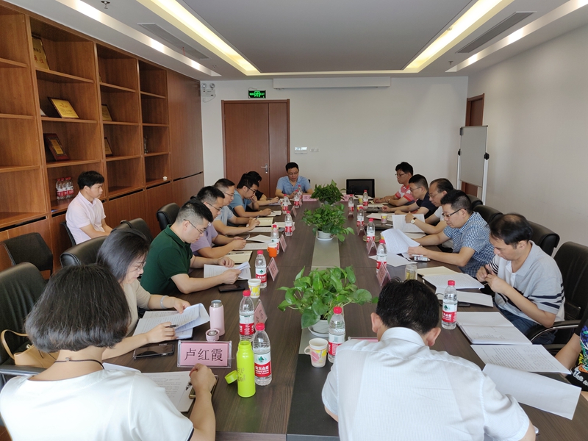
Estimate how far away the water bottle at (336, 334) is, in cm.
176.1
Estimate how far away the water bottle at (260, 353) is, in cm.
160.4
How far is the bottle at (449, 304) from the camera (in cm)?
205.6
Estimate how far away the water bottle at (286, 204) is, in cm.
509.0
